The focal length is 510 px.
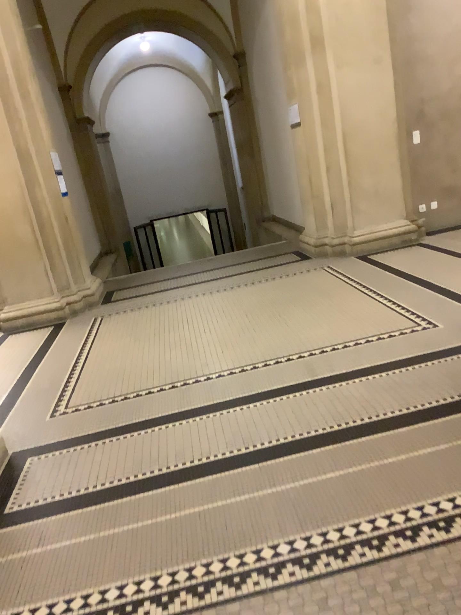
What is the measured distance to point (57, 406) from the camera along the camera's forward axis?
346cm

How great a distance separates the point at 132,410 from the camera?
3.18 m

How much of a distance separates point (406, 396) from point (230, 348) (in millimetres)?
1496

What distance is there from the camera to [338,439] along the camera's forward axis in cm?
242

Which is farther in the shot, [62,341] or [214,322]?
[62,341]

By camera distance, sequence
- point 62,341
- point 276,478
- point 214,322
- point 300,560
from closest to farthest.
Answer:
point 300,560, point 276,478, point 214,322, point 62,341

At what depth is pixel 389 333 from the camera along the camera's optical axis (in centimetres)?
353

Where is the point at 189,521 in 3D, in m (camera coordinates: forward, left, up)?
(2.06, 0.16, -0.90)

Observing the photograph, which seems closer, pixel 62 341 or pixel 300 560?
pixel 300 560

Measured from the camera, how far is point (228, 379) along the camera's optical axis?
3352 millimetres

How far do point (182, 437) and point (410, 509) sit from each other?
4.11ft

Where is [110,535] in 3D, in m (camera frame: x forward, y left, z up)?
(2.08, 0.49, -0.96)

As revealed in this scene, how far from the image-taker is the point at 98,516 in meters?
2.21

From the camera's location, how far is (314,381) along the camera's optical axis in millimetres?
3074

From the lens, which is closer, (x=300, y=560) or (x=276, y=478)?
(x=300, y=560)

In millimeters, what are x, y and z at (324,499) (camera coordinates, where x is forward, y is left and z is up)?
(2045, -382, -800)

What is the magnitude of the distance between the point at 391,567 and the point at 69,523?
1337 millimetres

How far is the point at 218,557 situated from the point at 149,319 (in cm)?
332

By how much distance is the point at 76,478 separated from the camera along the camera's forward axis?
255cm

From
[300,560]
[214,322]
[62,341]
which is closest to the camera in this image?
[300,560]

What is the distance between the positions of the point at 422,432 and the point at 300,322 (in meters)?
1.85

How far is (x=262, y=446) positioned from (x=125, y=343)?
2.24 meters

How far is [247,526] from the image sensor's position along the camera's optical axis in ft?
6.49
